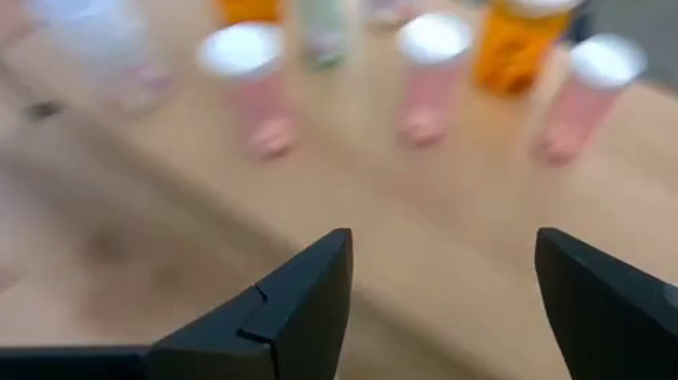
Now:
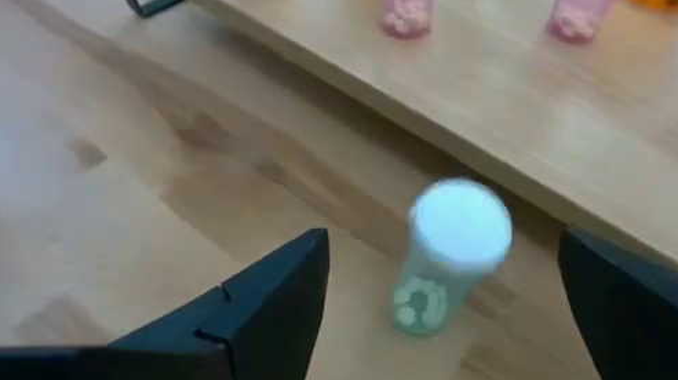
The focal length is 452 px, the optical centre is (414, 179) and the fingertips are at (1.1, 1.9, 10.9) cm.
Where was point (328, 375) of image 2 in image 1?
out of view
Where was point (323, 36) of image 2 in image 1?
[204, 161]
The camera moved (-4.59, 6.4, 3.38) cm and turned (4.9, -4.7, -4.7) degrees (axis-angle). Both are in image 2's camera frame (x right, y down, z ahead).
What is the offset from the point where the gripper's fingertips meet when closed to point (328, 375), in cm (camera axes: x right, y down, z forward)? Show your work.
In image 1: out of view, so can't triangulate
Estimated depth ≈ 15.3 cm
Right of the camera = (x - centre x) · depth / focal length = (328 - 414) · 15.3 / 452 = -2.9 cm
Down from the camera = (y - centre y) · depth / focal length = (375 - 179) · 15.3 / 452 = 6.6 cm
From the fingertips = (right, down, depth) - fingertips = (-2.9, 6.6, 15.3) - (1.1, 1.9, 10.9) = (-4.0, 4.7, 4.4) cm
Would the fingertips close on that exact spot? no
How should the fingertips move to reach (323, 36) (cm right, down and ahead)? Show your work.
In image 1: (204, 161)
Lens distortion: small
Without the rotation = (204, 161) rotated by (-4.9, 4.7, 4.7) degrees = (248, 185)
Parallax in y = 185 - 36 = 149 px
Pixels from centre = 185 - 179 = 6 px
Depth = (focal length · move down - pixels from centre · move ahead) / parallax = (452 · 6.4 - 6 · 3.38) / 149 = (2892.8 - 20.28) / 149 = 2872.52 / 149 = 19.3 cm
Right of the camera = (x - centre x) · depth / focal length = (323 - 414) · 19.3 / 452 = -3.9 cm
Down from the camera = (y - centre y) · depth / focal length = (36 - 179) · 19.3 / 452 = -6.1 cm
From the fingertips = (right, down, depth) - fingertips = (-3.9, -6.1, 19.3) - (1.1, 1.9, 10.9) = (-5.0, -8.0, 8.4) cm
Would the fingertips close on that exact spot? no
